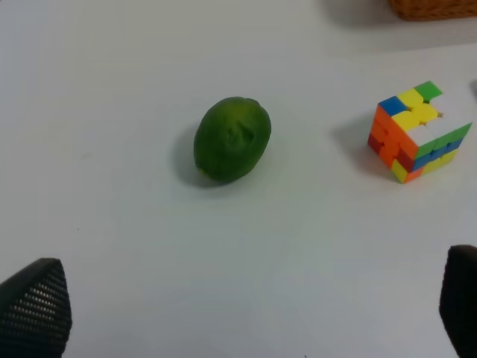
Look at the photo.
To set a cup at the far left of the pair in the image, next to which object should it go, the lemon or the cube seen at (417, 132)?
the lemon
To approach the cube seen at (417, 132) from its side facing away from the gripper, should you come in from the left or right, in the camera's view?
right
